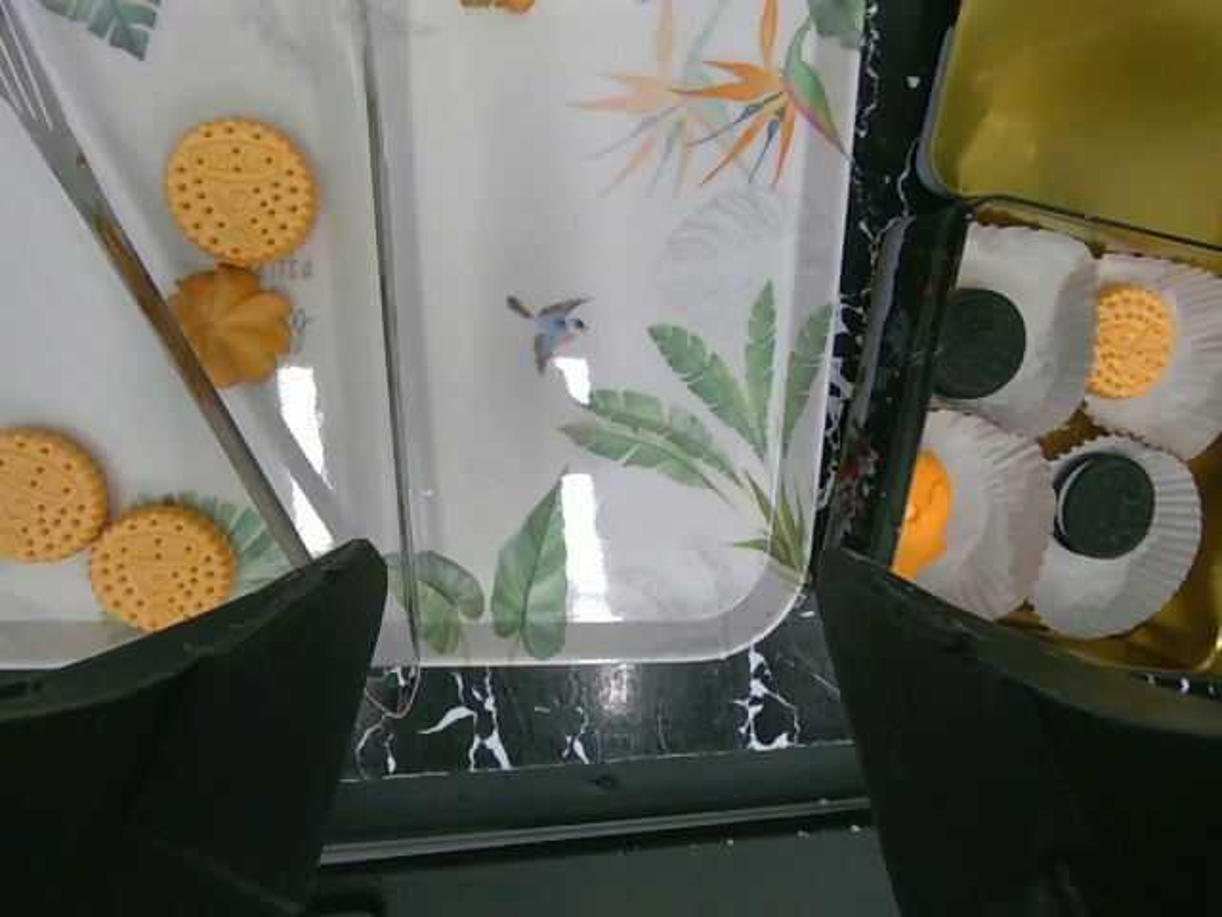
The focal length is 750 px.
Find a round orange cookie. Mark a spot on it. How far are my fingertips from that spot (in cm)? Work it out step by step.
Where the fingertips would meet: pixel (604, 562), depth ≈ 14.9 cm
Round orange cookie: pixel (163, 568), depth ≈ 26.4 cm
Forward = object depth − fingertip depth = 26.4 − 14.9 = 11.5 cm
Right of the fingertips ≈ -15.9 cm
Down from the fingertips ≈ 1.8 cm
Distance = √(forward² + right² + down²) = √(11.5² + (-15.9)² + 1.8²) = 19.7 cm
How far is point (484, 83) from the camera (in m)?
0.267
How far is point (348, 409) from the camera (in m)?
0.276
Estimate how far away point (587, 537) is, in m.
0.301
